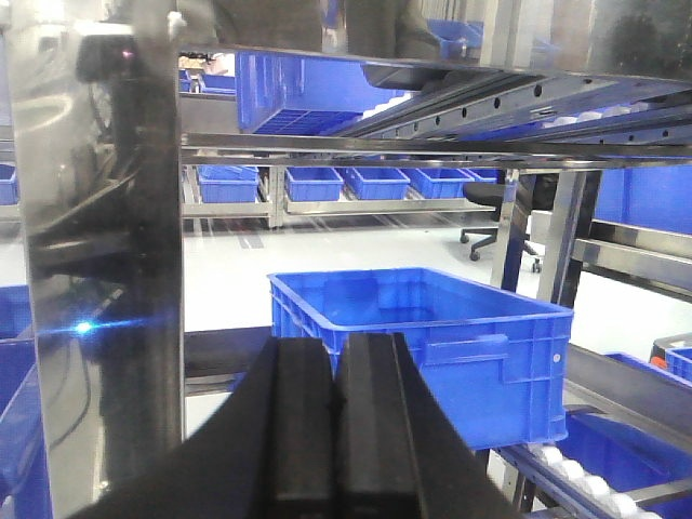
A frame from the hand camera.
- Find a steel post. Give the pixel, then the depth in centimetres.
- 108,324, 16 cm
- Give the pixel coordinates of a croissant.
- No croissant in view, so I can't say.
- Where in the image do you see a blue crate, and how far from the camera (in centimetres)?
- 454,335, 61 cm
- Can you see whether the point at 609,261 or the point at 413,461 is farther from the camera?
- the point at 609,261
